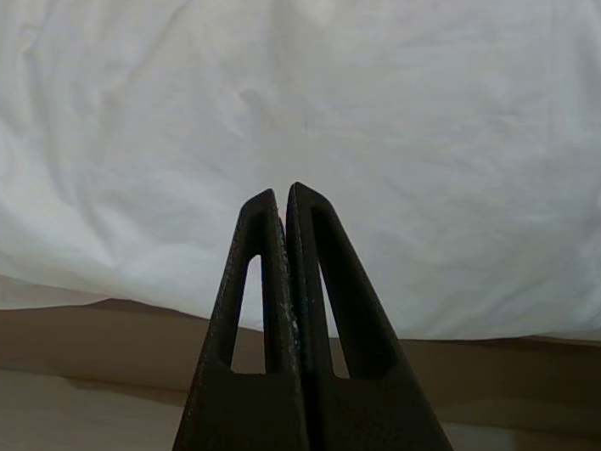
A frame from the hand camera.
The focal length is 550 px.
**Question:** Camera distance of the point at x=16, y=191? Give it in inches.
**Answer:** 13.6

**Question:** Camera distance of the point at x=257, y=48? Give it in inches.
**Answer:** 15.0

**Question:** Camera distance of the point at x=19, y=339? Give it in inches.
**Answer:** 28.5

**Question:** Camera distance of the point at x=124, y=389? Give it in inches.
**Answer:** 30.8

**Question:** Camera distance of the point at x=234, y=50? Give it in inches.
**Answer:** 14.8

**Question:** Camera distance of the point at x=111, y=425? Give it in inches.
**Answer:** 29.4

